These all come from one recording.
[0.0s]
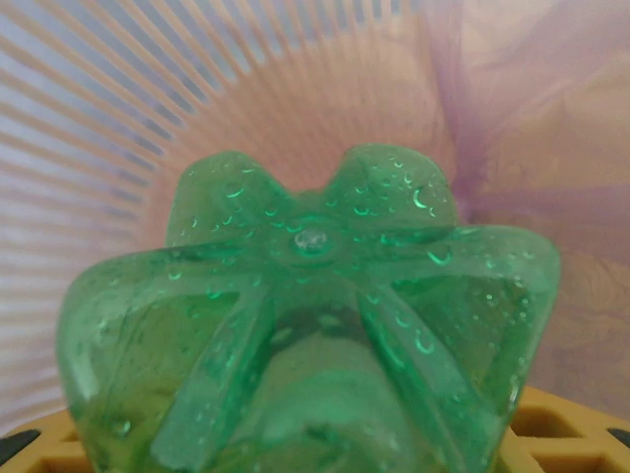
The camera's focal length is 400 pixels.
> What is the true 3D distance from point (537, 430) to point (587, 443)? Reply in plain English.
A straight line from point (537, 430) to point (587, 443) would be 1.3 cm long.
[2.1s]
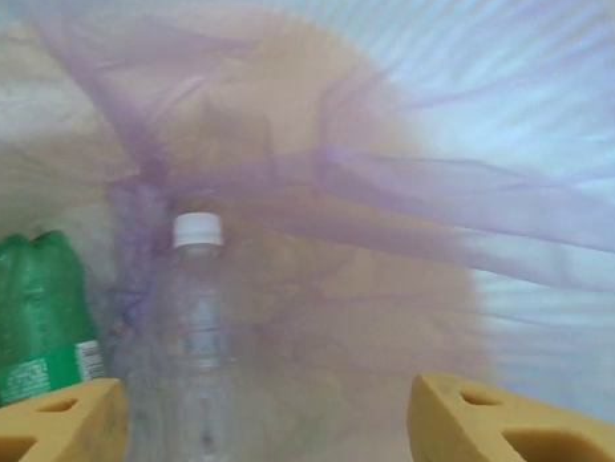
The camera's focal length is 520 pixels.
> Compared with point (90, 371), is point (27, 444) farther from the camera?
no
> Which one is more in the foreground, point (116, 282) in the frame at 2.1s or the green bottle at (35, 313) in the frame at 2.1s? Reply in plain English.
For point (116, 282) in the frame at 2.1s versus the green bottle at (35, 313) in the frame at 2.1s, closer to the camera is the green bottle at (35, 313) in the frame at 2.1s.
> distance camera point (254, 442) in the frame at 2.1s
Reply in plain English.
The camera's distance to point (254, 442) in the frame at 2.1s comes out to 30.3 cm.
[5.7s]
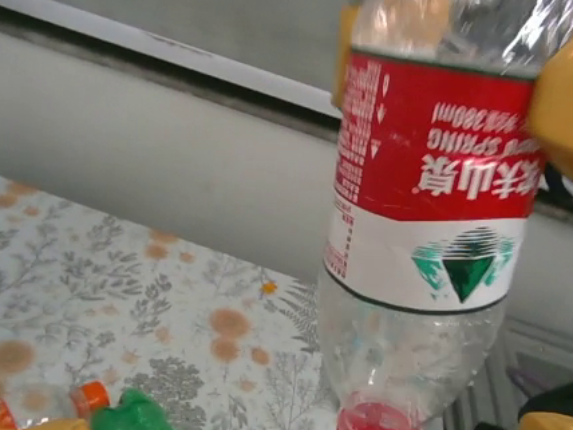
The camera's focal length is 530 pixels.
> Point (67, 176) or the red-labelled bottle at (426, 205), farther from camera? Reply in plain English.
Of point (67, 176) and the red-labelled bottle at (426, 205), the one farther from the camera is point (67, 176).
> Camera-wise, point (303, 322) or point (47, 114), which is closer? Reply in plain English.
Weighing point (303, 322) against point (47, 114) for camera distance, the nearer is point (303, 322).
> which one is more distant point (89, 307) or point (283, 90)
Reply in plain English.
Between point (89, 307) and point (283, 90), the greater distance from the camera belongs to point (283, 90).
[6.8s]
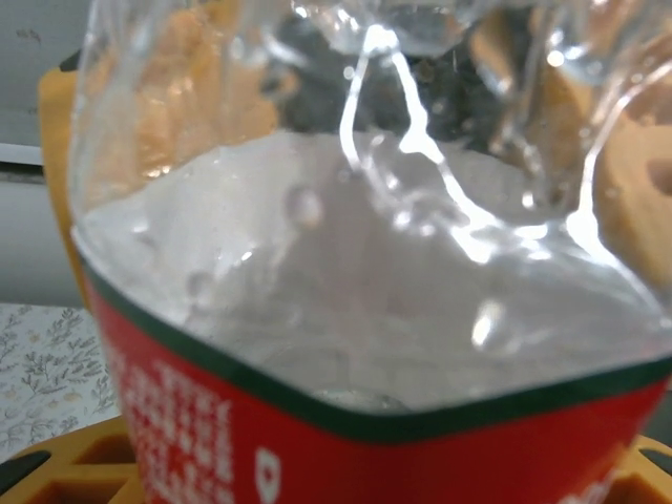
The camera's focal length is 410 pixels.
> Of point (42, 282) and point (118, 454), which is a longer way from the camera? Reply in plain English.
Of point (42, 282) and point (118, 454), the one sitting further away is point (42, 282).
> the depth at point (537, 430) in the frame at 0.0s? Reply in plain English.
Looking through the camera, point (537, 430) in the frame at 0.0s is about 7.1 cm away.
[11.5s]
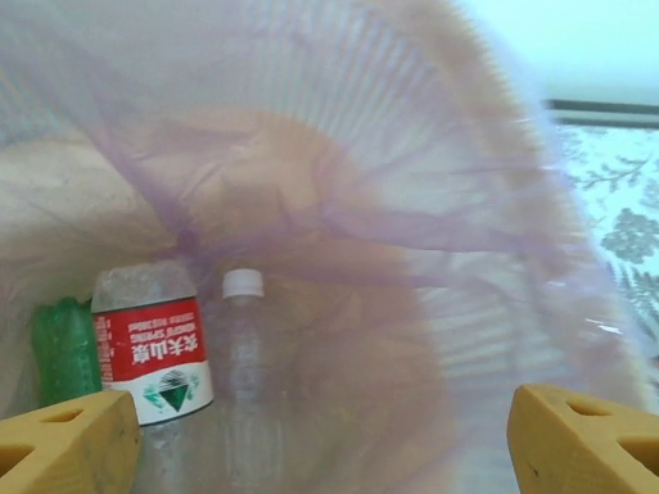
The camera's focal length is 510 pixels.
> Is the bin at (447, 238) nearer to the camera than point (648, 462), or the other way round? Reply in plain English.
Of the bin at (447, 238) and point (648, 462), the one nearer the lens is point (648, 462).
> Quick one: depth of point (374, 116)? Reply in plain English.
The estimated depth of point (374, 116) from the camera is 18.5 cm.
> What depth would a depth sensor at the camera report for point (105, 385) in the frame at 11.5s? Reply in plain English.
The depth of point (105, 385) in the frame at 11.5s is 27.9 cm.
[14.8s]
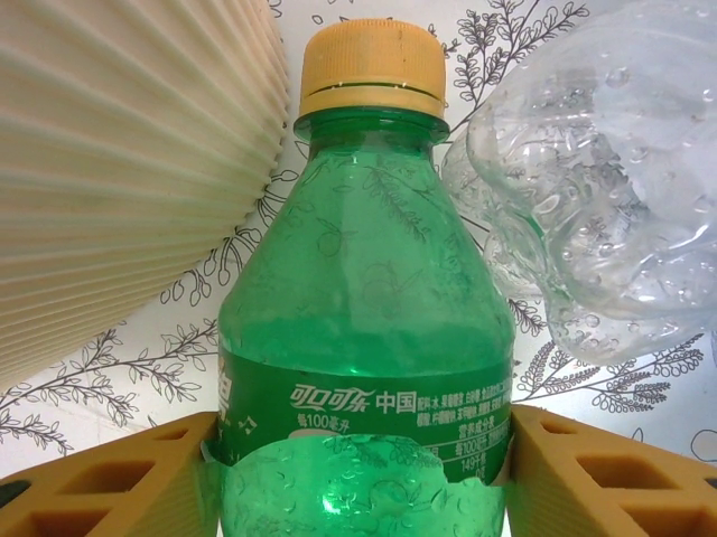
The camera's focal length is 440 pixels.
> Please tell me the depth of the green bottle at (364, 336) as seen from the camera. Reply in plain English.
The camera depth at the green bottle at (364, 336) is 6.8 cm.
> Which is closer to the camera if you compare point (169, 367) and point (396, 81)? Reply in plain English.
Of point (169, 367) and point (396, 81), the lower depth value goes to point (396, 81).
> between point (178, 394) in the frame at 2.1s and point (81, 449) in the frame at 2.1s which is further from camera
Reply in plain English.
Measured from the camera, the farther of point (178, 394) in the frame at 2.1s and point (81, 449) in the frame at 2.1s is point (178, 394) in the frame at 2.1s.
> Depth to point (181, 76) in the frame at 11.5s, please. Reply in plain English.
The image puts point (181, 76) in the frame at 11.5s at a depth of 19.3 cm.
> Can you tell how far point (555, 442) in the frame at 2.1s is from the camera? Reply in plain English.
Relative to the camera, point (555, 442) in the frame at 2.1s sits at a depth of 7.6 cm.
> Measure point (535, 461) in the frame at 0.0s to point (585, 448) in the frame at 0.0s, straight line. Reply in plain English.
A string stretched from point (535, 461) in the frame at 0.0s to point (585, 448) in the frame at 0.0s would measure 1.0 cm.
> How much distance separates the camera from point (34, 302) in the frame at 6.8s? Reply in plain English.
By my estimate, point (34, 302) in the frame at 6.8s is 64.0 cm from the camera.
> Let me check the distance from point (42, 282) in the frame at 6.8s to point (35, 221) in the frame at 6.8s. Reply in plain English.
Going straight from point (42, 282) in the frame at 6.8s to point (35, 221) in the frame at 6.8s covers 12.8 cm.
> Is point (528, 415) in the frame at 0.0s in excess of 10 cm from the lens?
no
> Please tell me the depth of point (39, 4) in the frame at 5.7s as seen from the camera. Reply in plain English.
The z-distance from the camera to point (39, 4) in the frame at 5.7s is 69.7 cm.
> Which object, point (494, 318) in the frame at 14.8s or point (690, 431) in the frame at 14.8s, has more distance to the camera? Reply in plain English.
Of point (494, 318) in the frame at 14.8s and point (690, 431) in the frame at 14.8s, the more distant from the viewpoint is point (690, 431) in the frame at 14.8s.
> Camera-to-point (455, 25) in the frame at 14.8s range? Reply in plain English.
The camera's distance to point (455, 25) in the frame at 14.8s comes out to 11.9 cm.
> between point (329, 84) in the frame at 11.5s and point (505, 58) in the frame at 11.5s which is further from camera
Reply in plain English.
Between point (329, 84) in the frame at 11.5s and point (505, 58) in the frame at 11.5s, the object deeper in the scene is point (329, 84) in the frame at 11.5s.
